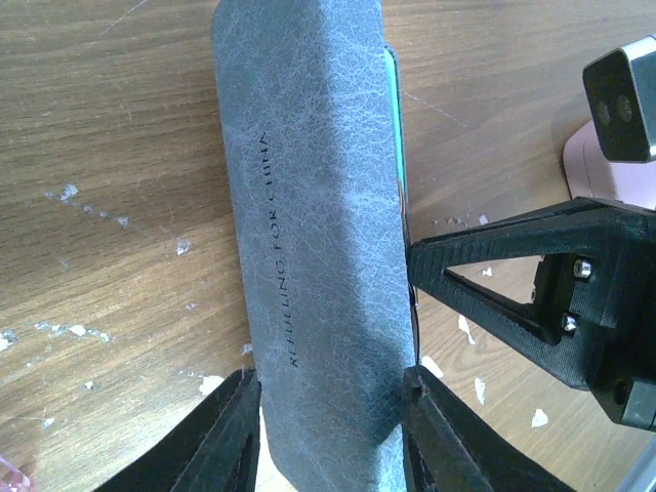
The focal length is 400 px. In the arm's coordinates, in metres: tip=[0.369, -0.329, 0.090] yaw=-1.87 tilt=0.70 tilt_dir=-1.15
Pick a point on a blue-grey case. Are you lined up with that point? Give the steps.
Blue-grey case: pixel (303, 87)
Going straight down, the gripper lands at: (325, 392)
Error right in the picture ≈ -0.008 m
Error up in the picture ≈ 0.070 m
Picture right, in the arm's axes = (cos(yaw), sin(yaw)) = (cos(-1.87), sin(-1.87)) = (-0.295, -0.956)
Picture up, in the arm's axes = (-sin(yaw), cos(yaw)) = (0.956, -0.295)
Move = error right * picture right + error up * picture up = -0.008 * (-0.295, -0.956) + 0.070 * (0.956, -0.295) = (0.069, -0.013) m
Target = tip + move = (0.369, -0.329) + (0.069, -0.013) = (0.438, -0.342) m
Length of the move = sqrt(0.069^2 + (-0.013)^2) = 0.070 m
Lined up (within 0.02 m)? 0.070 >= 0.02, so no
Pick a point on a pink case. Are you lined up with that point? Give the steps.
Pink case: pixel (592, 176)
Going straight down, the gripper lands at: (325, 392)
Error right in the picture ≈ 0.237 m
Error up in the picture ≈ 0.078 m
Picture right, in the arm's axes = (cos(yaw), sin(yaw)) = (cos(-1.87), sin(-1.87)) = (-0.295, -0.956)
Picture up, in the arm's axes = (-sin(yaw), cos(yaw)) = (0.956, -0.295)
Move = error right * picture right + error up * picture up = 0.237 * (-0.295, -0.956) + 0.078 * (0.956, -0.295) = (0.005, -0.250) m
Target = tip + move = (0.369, -0.329) + (0.005, -0.250) = (0.374, -0.579) m
Length of the move = sqrt(0.005^2 + (-0.250)^2) = 0.250 m
Lined up (within 0.02 m)? 0.250 >= 0.02, so no
